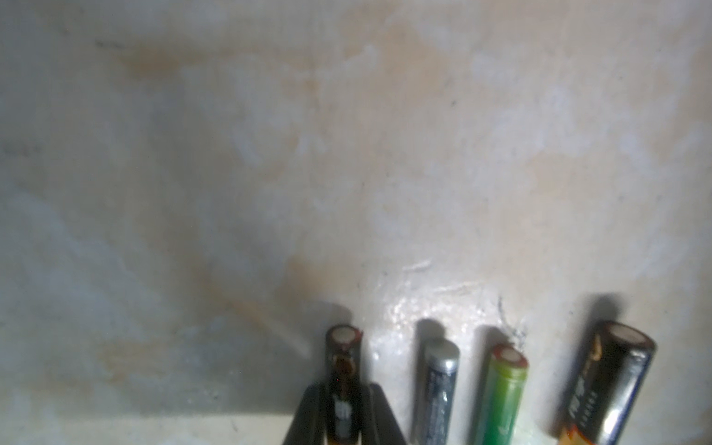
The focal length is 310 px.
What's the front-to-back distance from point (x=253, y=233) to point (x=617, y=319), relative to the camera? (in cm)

roughly 2.4 centimeters

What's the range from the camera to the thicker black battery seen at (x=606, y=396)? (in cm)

roughly 9.6 centimeters

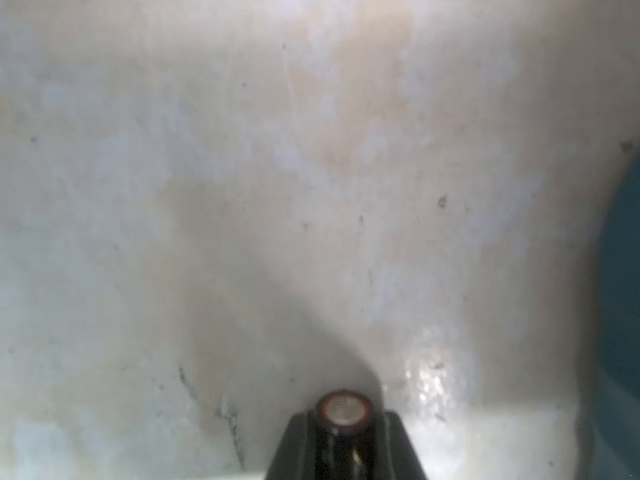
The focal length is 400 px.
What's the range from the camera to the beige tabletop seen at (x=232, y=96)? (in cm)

roughly 8.2 centimeters

